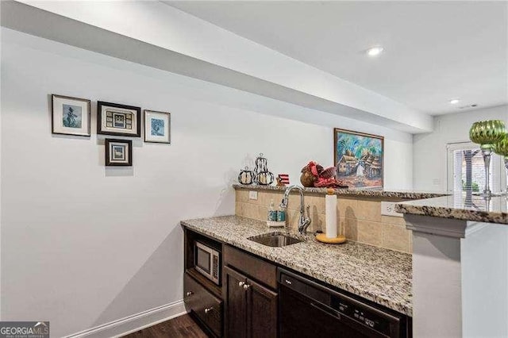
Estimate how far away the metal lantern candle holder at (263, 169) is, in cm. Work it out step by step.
Edge pixels: (257, 156), (269, 185)
Actual span ≈ 34.7 cm
Span in pixels = √((269 − 257)² + (185 − 156)²) = 31 px
Focal length ≈ 260 px
Distance from the camera = focal length × actual span ÷ span in pixels = 260 × 34.7 ÷ 31 = 291.0 cm
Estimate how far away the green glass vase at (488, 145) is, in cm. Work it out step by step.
Edge pixels: (472, 123), (490, 195)
Actual span ≈ 33.7 cm
Span in pixels = √((490 − 472)² + (195 − 123)²) = 74 px
Distance from the camera = focal length × actual span ÷ span in pixels = 260 × 33.7 ÷ 74 = 118.4 cm
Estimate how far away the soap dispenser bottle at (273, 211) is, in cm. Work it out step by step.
Edge pixels: (272, 200), (272, 221)
Actual span ≈ 17.2 cm
Span in pixels = 221 − 200 = 21 px
Distance from the camera = focal length × actual span ÷ span in pixels = 260 × 17.2 ÷ 21 = 213.0 cm
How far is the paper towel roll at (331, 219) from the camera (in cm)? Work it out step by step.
Edge pixels: (330, 194), (331, 238)
Actual span ≈ 28.6 cm
Span in pixels = √((331 − 330)² + (238 − 194)²) = 44 px
Distance from the camera = focal length × actual span ÷ span in pixels = 260 × 28.6 ÷ 44 = 169.0 cm
